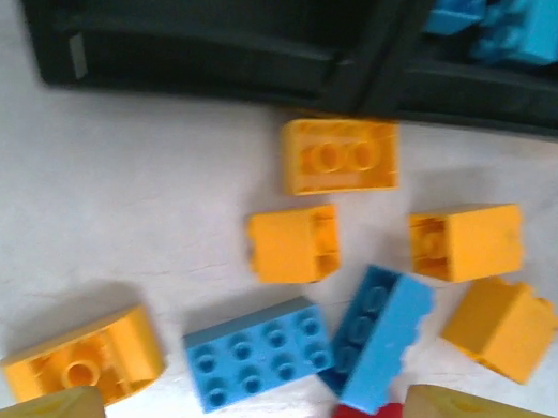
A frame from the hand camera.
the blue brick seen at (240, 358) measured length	0.06 m
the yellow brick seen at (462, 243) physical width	0.03 m
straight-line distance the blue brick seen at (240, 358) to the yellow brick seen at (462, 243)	0.11 m
